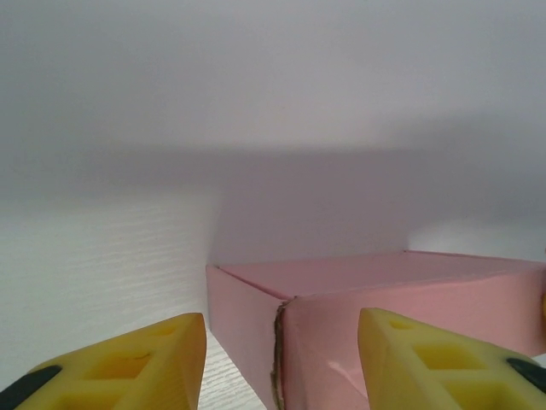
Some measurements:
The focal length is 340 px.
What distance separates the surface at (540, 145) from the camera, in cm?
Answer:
32.5 centimeters
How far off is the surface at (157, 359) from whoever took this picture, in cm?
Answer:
6.7 centimeters
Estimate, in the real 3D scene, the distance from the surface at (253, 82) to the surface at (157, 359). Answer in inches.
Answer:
6.9 inches
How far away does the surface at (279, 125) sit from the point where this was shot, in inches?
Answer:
8.4 inches
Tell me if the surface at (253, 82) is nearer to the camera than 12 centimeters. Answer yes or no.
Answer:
No
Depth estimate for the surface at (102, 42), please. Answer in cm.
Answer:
17.2 centimeters
